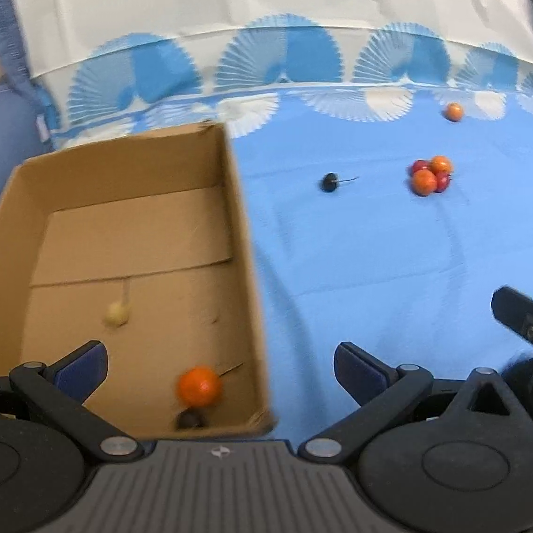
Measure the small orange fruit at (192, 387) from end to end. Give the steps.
Physical size ~ 3.9 cm
Edge pixels: (176, 389), (221, 384)
Apparent size = sqrt((221 - 176)**2 + (389 - 384)**2) = 45 px
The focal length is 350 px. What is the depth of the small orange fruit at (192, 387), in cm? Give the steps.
Distance = focal length * physical size / apparent size = 350 * 3.9 / 45 = 30.3 cm
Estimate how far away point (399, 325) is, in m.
0.355
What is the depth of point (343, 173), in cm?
50.5
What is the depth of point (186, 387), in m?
0.288
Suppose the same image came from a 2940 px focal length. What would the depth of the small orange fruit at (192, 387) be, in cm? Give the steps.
Distance = focal length * physical size / apparent size = 2940 * 3.9 / 45 = 254.8 cm
